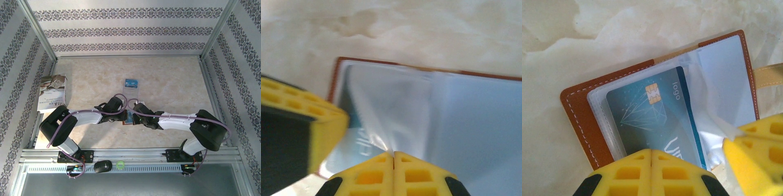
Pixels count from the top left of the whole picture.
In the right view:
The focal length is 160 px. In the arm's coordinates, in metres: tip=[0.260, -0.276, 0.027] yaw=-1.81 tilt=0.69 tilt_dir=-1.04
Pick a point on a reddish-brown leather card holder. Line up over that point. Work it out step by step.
Reddish-brown leather card holder: at (583, 122)
Going straight down, the gripper lands at: (640, 151)
Gap right in the picture ≈ -0.035 m
Gap up in the picture ≈ 0.021 m
Picture right, in the arm's axes = (cos(yaw), sin(yaw)) = (cos(-1.81), sin(-1.81)) = (-0.237, -0.972)
Picture up, in the arm's axes = (-sin(yaw), cos(yaw)) = (0.972, -0.237)
Move = gap right * picture right + gap up * picture up = -0.035 * (-0.237, -0.972) + 0.021 * (0.972, -0.237) = (0.029, 0.029) m
Goal = tip + move = (0.260, -0.276) + (0.029, 0.029) = (0.289, -0.247) m
Length of the move = sqrt(0.029^2 + 0.029^2) = 0.041 m
Already lined up (within 0.02 m)? 0.041 >= 0.02, so no
